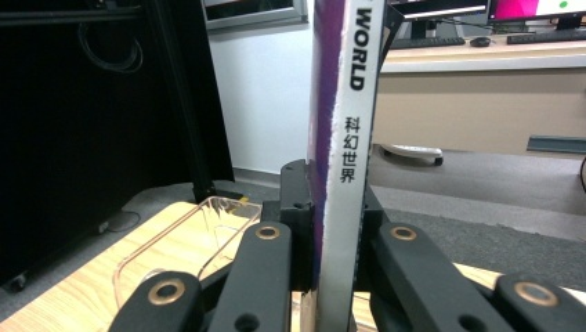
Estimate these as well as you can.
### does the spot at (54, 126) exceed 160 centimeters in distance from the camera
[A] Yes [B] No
[B]

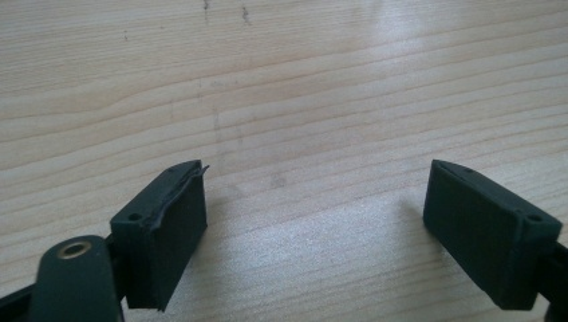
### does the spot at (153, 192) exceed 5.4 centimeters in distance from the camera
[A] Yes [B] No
[A]

